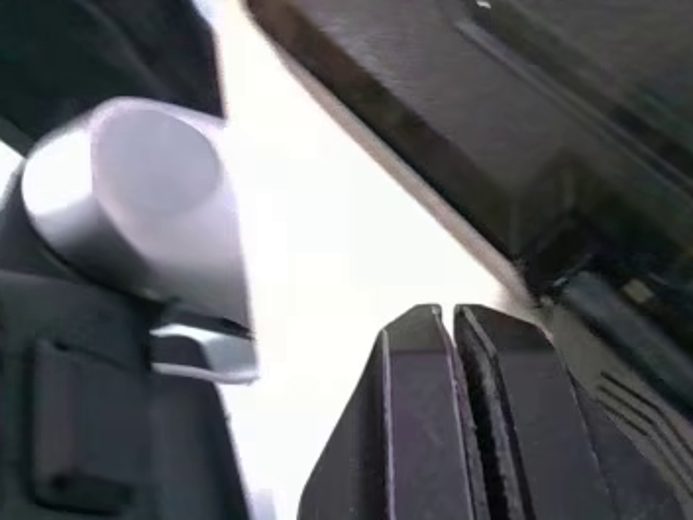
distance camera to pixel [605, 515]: 6.2 cm
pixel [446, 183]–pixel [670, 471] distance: 4.1 cm
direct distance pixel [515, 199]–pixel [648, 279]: 1.7 cm
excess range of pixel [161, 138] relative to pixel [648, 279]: 27.0 cm
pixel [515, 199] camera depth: 9.1 cm
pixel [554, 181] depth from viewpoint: 9.0 cm
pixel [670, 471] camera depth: 8.3 cm
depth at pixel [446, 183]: 9.4 cm
